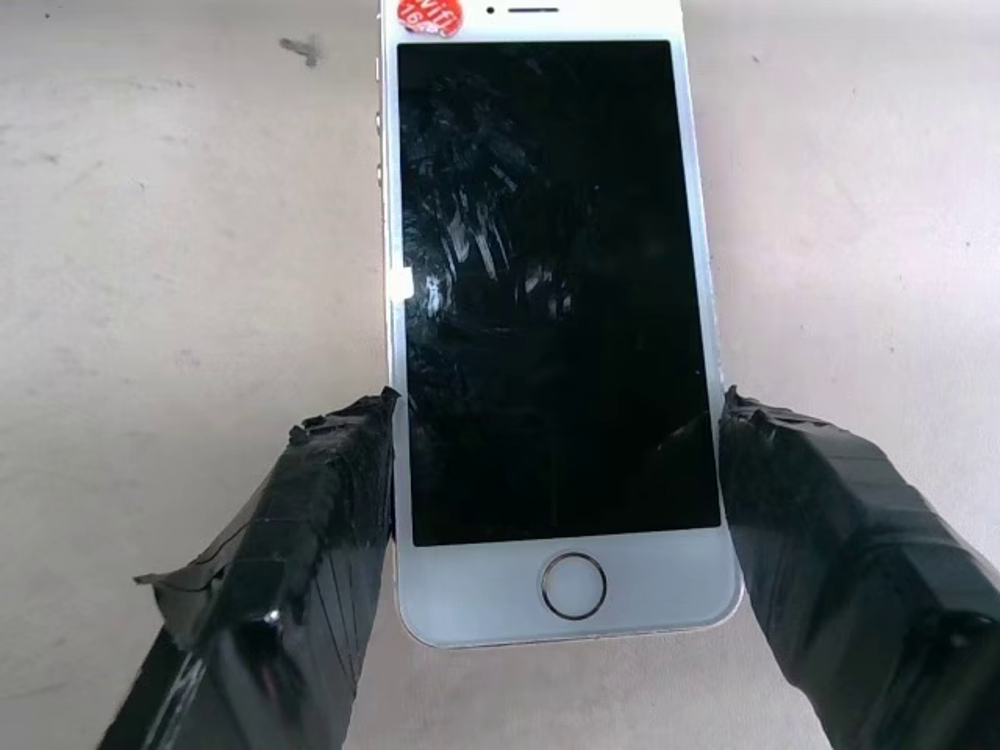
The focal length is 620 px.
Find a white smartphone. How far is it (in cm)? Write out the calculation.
Position in the image: (549, 299)
Endpoints: (388, 325), (713, 313)
Size in pixels = √((713 - 388)² + (325 - 313)²) = 325 px
True size ≈ 5.4 cm
Depth = focal length × true size / size in pixels = 620 × 5.4 / 325 = 10.3 cm
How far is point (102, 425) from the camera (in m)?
0.104
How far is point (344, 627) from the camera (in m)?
0.071
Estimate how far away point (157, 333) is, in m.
0.108
